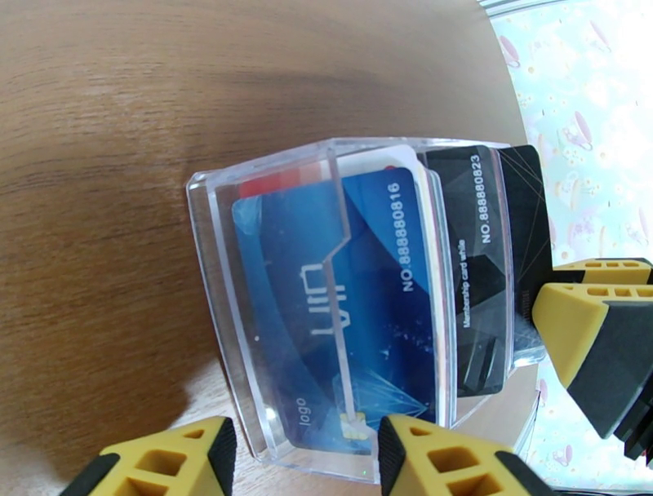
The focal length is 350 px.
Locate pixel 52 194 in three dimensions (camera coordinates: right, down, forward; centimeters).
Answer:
(-7.0, -1.7, 7.1)

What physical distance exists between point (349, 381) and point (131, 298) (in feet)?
0.211

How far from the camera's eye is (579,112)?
0.381 m

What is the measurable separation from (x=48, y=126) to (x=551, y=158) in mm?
615

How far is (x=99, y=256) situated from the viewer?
8.1 cm

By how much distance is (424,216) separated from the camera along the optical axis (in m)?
0.073

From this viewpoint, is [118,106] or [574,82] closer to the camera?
[118,106]

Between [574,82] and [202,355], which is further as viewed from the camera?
[574,82]

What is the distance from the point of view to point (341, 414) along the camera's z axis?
9.0 cm

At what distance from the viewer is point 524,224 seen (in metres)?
0.109

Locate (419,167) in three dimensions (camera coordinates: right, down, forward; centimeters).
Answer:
(2.4, -2.0, 7.3)

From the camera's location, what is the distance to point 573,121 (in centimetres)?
39.5

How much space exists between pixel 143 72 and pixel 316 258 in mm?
79

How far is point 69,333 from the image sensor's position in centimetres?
7.4

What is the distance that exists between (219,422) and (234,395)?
0.026m

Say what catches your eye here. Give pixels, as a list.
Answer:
- clear plastic rack [268, 244]

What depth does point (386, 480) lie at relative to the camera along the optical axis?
81 millimetres

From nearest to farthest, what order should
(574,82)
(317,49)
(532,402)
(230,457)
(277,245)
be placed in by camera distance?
(230,457)
(277,245)
(317,49)
(574,82)
(532,402)
